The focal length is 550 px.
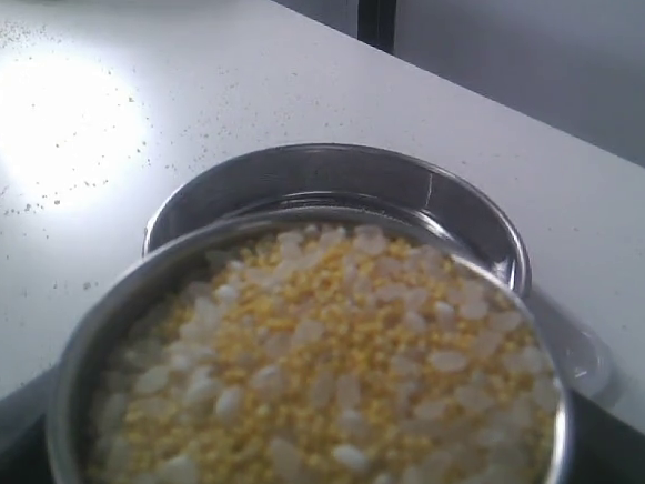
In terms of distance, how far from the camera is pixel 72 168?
48.8 cm

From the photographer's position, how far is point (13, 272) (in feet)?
1.25

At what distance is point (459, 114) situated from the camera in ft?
1.84

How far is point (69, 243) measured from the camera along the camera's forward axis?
40.6 centimetres

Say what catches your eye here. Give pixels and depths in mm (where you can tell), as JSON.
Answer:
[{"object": "cup", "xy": [102, 310]}, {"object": "sieve", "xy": [335, 173], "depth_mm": 419}, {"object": "grains", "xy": [324, 376]}]

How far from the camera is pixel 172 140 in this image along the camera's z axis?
527mm

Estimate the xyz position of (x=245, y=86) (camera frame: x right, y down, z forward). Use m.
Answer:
(-0.088, -0.180, 0.625)

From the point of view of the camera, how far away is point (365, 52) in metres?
0.70

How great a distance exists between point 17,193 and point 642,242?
489 mm

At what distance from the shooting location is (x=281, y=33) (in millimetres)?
763

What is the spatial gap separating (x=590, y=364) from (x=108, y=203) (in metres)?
0.36

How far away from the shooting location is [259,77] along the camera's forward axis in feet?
2.12

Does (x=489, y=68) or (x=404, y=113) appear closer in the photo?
(x=404, y=113)

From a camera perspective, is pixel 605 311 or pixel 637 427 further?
pixel 605 311

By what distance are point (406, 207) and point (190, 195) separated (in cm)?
16.4

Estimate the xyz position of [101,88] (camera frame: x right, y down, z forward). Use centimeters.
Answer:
(-25.4, -17.7, 62.3)

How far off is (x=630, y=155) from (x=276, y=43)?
692 millimetres

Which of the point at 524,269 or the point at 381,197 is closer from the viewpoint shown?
the point at 524,269
